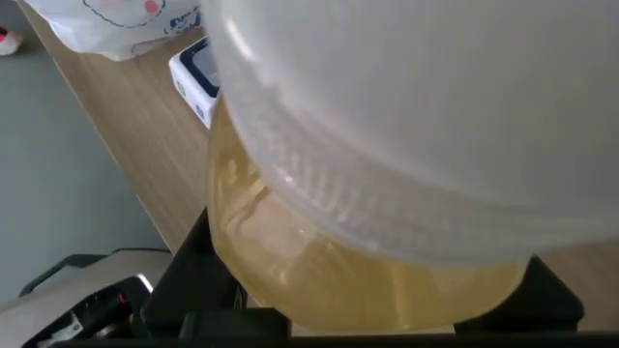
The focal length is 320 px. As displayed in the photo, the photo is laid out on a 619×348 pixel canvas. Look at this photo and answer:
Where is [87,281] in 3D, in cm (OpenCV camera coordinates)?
(-53.9, 26.7, 76.0)

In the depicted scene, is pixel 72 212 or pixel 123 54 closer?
pixel 123 54

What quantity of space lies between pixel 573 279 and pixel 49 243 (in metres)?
1.260

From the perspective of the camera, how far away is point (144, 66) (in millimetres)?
430

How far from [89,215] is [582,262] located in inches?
48.29

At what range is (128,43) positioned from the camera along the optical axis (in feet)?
1.297

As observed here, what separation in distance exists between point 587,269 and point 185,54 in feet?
1.796

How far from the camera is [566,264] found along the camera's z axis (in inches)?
14.82

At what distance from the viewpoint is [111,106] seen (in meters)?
0.395

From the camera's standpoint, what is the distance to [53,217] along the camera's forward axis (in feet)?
3.268

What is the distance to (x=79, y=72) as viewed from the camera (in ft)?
1.345

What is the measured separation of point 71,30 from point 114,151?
14.1 cm

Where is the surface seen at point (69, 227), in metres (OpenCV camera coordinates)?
(-0.761, 0.176, 0.991)

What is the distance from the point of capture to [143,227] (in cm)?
102.5

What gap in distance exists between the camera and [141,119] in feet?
1.288

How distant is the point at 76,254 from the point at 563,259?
119.4 cm

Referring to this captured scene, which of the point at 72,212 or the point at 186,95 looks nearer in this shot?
the point at 186,95

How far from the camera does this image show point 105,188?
41.62 inches

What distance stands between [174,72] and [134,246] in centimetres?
81.5

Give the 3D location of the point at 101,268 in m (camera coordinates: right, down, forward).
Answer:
(-0.533, 0.247, 0.802)
